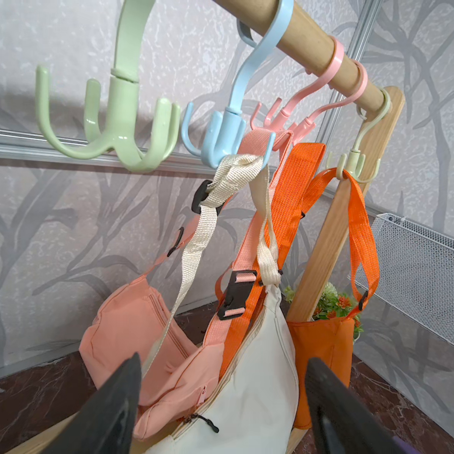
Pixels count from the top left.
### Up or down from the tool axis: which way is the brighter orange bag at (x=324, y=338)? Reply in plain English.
In the end effector's frame, the vertical direction toward the brighter orange bag at (x=324, y=338) is down.

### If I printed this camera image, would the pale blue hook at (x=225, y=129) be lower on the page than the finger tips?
No.

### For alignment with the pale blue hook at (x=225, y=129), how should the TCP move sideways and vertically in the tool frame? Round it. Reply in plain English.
The move is 0 centimetres right and 6 centimetres up.

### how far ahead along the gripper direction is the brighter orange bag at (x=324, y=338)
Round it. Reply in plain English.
Roughly 23 centimetres.

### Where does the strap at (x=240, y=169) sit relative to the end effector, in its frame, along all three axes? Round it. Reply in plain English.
That's 1 centimetre right, 4 centimetres up and 13 centimetres forward.

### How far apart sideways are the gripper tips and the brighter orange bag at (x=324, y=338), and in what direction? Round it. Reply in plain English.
16 centimetres right or so.

